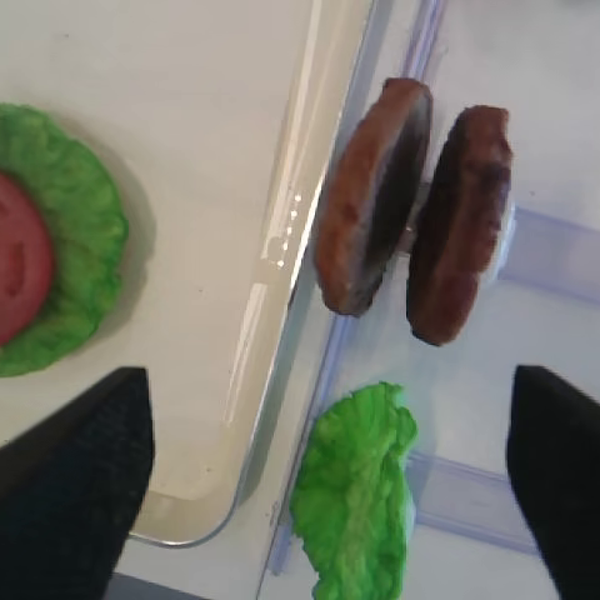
Along the gripper's pointing direction, the lettuce located at (351, 500) lies ahead of the fingertips by 11.1 centimetres.
Lining up the fingers on the lettuce located at (351, 500) means moving them 1.0 centimetres to the right and 12.2 centimetres down.
